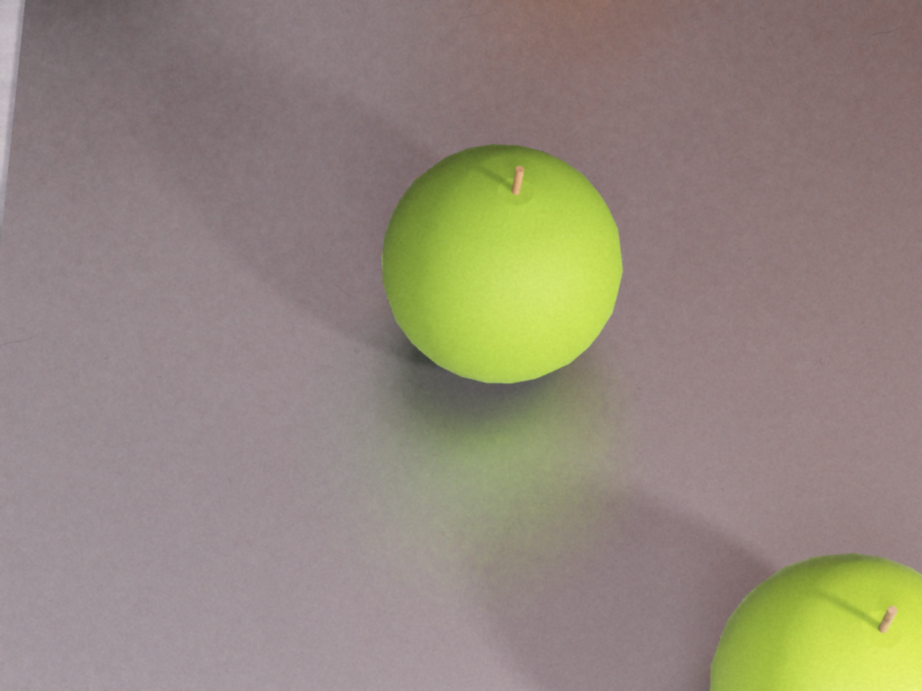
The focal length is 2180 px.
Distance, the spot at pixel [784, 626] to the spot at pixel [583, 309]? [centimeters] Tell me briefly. Around 12.5 cm, point to point.
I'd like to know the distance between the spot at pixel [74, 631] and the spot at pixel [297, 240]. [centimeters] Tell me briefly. Around 16.1 cm.
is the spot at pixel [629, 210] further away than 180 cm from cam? no
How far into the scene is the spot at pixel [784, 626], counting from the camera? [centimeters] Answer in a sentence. That's 58.0 cm.
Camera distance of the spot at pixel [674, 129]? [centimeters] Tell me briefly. Maybe 77.2 cm.
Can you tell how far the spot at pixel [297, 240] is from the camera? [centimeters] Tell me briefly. Roughly 72.4 cm.
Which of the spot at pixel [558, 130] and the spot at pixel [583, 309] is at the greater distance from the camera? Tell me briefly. The spot at pixel [558, 130], I'd say.
